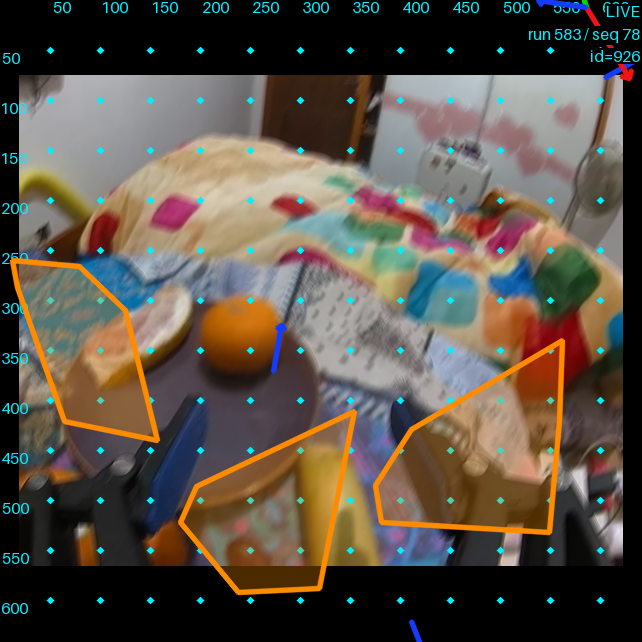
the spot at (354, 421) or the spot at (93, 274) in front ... spot at (354, 421)
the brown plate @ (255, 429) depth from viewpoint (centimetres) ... 20.1
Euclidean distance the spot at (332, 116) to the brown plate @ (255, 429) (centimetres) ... 256.1
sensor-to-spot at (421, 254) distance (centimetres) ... 52.4
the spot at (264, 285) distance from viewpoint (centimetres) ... 42.5
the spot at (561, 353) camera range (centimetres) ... 39.5
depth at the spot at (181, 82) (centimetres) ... 133.6
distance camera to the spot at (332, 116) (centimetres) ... 212.8
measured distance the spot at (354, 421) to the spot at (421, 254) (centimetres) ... 38.1
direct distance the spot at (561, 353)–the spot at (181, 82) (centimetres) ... 209.0
